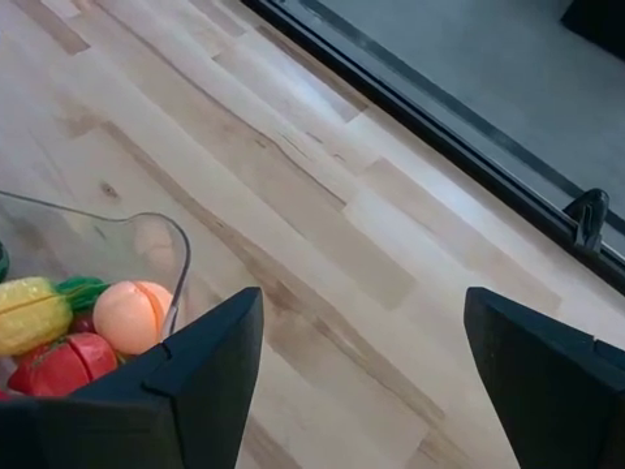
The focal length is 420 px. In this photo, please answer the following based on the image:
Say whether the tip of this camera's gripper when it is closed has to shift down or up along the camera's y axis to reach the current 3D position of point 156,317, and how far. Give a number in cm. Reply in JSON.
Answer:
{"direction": "down", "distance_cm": 3.6}

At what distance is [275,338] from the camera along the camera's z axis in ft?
1.10

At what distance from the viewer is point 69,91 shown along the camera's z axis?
1.400ft

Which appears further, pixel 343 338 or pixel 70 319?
pixel 343 338

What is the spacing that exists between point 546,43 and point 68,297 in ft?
8.28

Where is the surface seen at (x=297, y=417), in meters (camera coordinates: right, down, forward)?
(-0.010, 0.132, 0.308)

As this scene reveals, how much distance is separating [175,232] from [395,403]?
227 millimetres

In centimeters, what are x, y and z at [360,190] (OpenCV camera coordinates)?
(4.7, -4.3, 41.6)

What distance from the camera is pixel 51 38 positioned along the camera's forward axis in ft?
1.51

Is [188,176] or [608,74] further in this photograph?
[608,74]

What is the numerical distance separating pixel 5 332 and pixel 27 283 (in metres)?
0.03

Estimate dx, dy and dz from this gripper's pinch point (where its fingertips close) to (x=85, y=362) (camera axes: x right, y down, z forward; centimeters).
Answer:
(-14.8, 5.6, 14.4)

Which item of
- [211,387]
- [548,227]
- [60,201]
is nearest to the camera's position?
[211,387]

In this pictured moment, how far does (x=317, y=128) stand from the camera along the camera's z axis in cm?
44.7

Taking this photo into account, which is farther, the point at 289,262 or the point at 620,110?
the point at 620,110

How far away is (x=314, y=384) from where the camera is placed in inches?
12.62

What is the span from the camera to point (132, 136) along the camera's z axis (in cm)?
41.1

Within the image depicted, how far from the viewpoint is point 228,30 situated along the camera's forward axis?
0.50 metres

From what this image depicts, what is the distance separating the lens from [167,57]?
1.535 ft

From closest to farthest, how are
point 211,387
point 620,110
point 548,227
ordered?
point 211,387, point 548,227, point 620,110

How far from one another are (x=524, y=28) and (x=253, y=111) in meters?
2.30

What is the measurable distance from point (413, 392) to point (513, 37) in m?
2.33

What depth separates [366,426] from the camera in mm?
310

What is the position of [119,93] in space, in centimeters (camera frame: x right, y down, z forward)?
(-19.3, -14.2, 43.5)

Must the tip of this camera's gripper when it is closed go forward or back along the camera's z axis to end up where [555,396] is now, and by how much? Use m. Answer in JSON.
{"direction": "back", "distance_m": 0.036}

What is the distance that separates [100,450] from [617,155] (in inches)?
88.85

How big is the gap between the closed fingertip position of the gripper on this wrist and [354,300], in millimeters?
253
